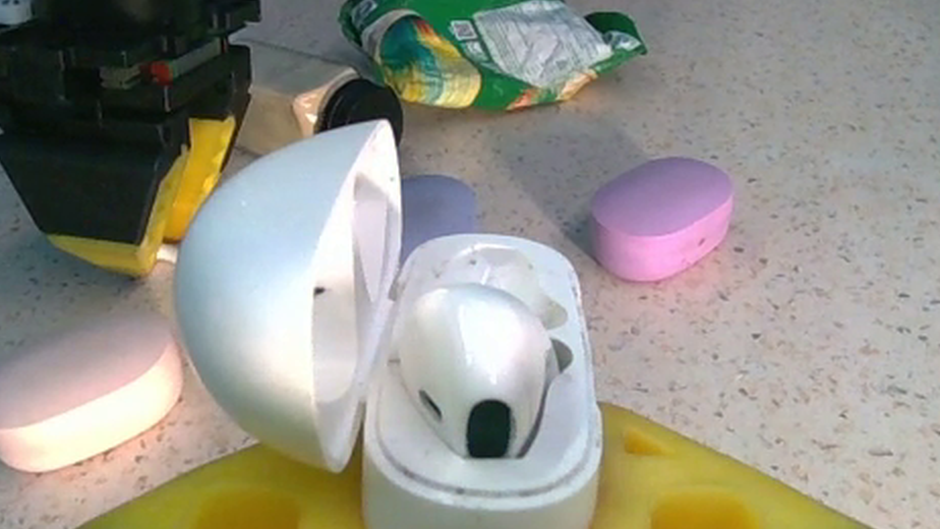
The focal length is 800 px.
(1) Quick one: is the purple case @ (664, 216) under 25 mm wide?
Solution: no
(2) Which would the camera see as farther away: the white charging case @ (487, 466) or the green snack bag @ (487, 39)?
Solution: green snack bag
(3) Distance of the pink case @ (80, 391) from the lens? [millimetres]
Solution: 230
